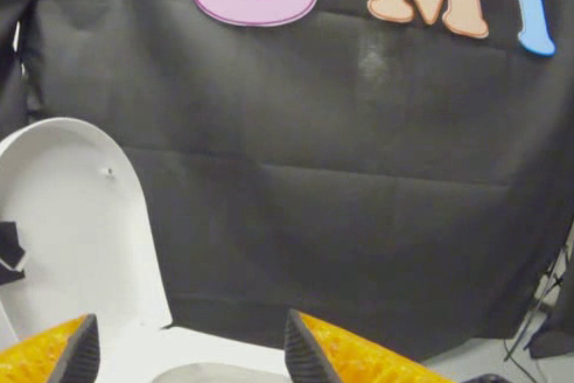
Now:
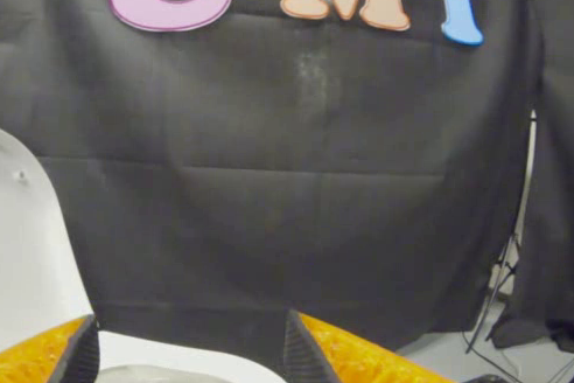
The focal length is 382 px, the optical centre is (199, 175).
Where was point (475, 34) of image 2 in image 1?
[548, 45]
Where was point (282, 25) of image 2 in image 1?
[366, 26]
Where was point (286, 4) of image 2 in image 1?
[373, 5]
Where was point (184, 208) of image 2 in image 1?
[261, 205]
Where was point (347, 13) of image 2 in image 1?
[430, 17]
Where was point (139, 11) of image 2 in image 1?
[223, 4]
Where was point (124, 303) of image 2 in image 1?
[193, 297]
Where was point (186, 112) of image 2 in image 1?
[269, 110]
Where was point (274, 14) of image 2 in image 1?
[358, 14]
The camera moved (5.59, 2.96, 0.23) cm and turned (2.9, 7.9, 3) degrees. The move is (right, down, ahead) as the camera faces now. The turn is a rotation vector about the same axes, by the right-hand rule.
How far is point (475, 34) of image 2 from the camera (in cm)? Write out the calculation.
Same point in image 1: (548, 45)
Lens distortion: too large to triangulate
Estimated depth ≈ 76.1 cm
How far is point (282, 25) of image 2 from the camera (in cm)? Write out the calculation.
Same point in image 1: (366, 26)
Lens distortion: too large to triangulate
Estimated depth ≈ 73.7 cm
